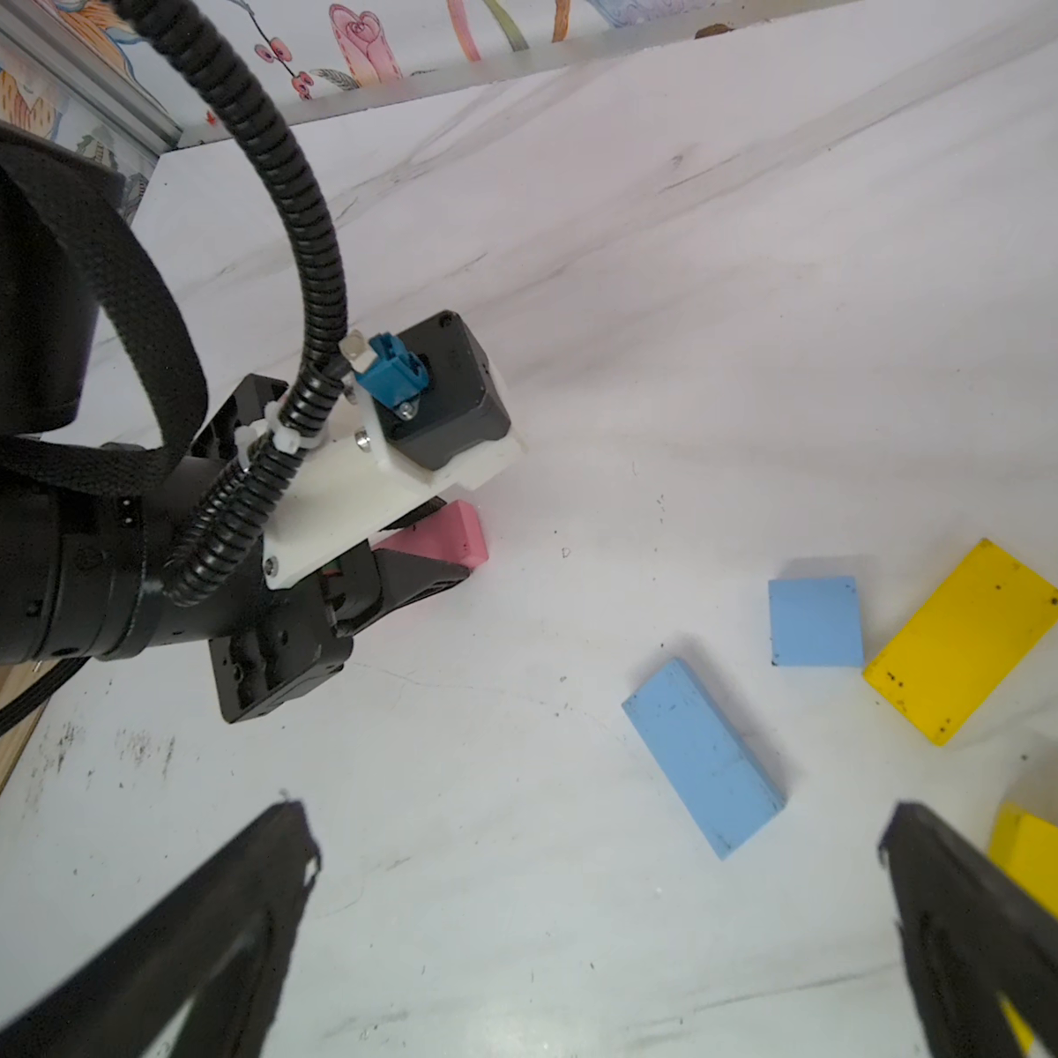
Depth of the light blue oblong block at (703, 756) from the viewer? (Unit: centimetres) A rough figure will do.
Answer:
22 cm
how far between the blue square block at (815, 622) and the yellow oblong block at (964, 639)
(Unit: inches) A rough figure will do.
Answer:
2 in
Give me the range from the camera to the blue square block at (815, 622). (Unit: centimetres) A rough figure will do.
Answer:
21 cm
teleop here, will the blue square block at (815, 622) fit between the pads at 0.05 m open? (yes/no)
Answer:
yes
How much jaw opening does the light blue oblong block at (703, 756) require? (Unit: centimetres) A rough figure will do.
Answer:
3 cm
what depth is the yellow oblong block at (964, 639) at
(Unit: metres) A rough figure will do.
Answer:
0.19 m
